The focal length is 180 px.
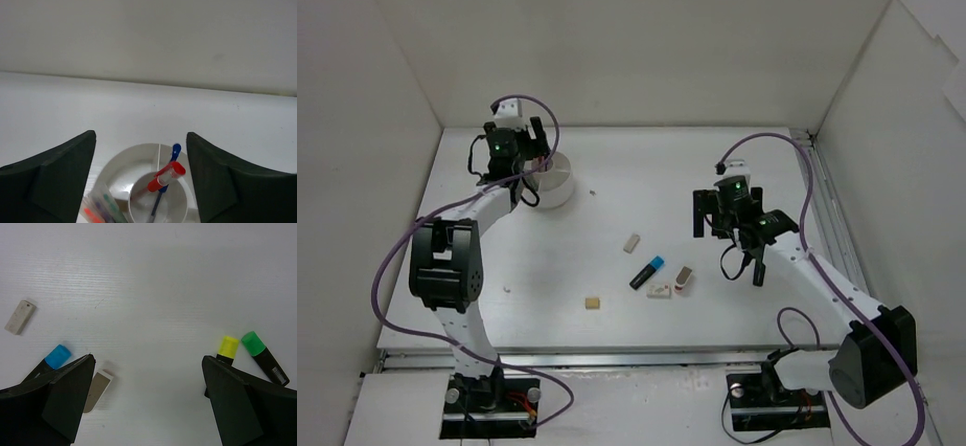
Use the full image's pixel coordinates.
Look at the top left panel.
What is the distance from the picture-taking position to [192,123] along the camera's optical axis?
37.3 cm

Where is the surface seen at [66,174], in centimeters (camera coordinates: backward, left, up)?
(-9.7, 4.3, -3.3)

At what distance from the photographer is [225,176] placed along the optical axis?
74mm

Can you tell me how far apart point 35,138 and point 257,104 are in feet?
1.55

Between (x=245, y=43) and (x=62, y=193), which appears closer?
(x=62, y=193)

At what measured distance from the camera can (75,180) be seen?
10.9 centimetres

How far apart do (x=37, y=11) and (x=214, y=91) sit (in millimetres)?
372

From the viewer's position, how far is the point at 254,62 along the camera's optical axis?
1.185 feet

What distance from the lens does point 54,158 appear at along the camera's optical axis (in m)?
0.09

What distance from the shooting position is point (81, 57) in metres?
0.35

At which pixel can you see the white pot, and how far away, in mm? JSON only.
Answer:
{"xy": [121, 163], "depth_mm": 237}

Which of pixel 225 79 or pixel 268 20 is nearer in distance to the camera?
pixel 268 20

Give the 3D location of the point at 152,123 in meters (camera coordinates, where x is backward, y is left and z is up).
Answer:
(-0.363, -0.012, -0.019)

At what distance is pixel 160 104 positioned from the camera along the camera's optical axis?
0.39 meters

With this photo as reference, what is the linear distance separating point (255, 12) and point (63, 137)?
378 mm

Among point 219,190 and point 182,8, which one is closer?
point 219,190

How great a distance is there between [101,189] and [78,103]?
0.22 meters

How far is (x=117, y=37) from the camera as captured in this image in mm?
313
